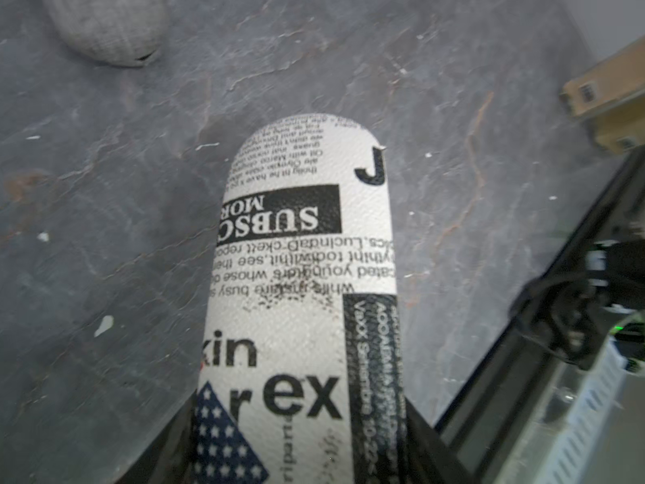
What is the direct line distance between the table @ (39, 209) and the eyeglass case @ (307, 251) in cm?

15.8 cm.

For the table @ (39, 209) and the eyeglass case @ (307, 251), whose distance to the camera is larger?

The table.

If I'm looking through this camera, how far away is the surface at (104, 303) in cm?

13.7 cm.

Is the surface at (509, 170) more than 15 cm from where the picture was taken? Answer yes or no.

Yes.

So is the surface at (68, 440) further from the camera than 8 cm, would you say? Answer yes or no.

Yes.

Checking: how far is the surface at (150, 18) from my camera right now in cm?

15.0 cm.

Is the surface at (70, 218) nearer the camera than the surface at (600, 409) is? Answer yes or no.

Yes.

